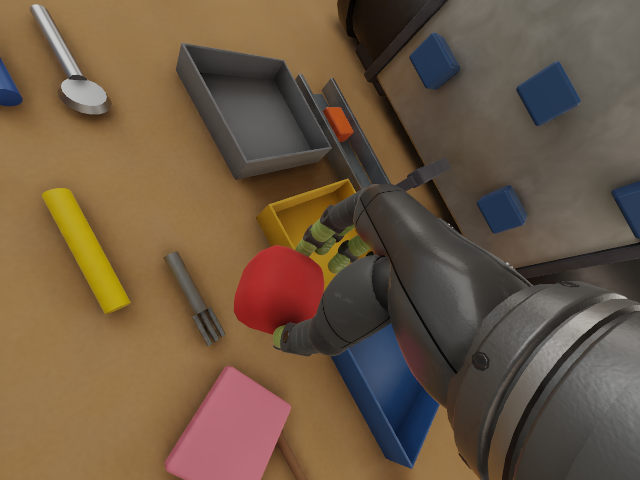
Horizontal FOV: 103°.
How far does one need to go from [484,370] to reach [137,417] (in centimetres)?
29.0

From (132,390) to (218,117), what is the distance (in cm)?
31.7

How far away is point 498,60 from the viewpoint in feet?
1.608

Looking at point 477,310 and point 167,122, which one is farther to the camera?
point 167,122

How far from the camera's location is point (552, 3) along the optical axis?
1.389ft

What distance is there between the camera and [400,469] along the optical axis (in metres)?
0.370

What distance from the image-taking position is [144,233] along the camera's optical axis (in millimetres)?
275

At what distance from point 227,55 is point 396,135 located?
49.9cm

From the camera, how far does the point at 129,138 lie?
0.976 feet

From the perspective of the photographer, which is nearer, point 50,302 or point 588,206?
point 50,302

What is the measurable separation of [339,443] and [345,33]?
0.967 meters

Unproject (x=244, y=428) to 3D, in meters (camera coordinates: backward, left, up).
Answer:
(-0.255, 0.076, -0.189)

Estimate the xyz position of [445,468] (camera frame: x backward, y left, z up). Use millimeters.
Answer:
(-423, -208, -380)

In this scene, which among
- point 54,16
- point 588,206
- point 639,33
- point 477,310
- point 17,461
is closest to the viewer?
point 477,310

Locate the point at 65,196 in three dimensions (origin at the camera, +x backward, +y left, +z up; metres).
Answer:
(-0.231, 0.231, 0.039)

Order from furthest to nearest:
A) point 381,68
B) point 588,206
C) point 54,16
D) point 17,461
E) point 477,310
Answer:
point 381,68 > point 588,206 > point 54,16 > point 17,461 > point 477,310

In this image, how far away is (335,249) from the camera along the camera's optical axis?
431 mm

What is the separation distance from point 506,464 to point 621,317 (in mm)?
38

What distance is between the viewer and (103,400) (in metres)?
0.216

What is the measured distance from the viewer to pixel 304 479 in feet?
0.921

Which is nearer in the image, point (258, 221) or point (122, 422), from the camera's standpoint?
point (122, 422)

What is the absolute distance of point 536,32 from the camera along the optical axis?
1.463ft

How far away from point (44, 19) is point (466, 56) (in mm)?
656
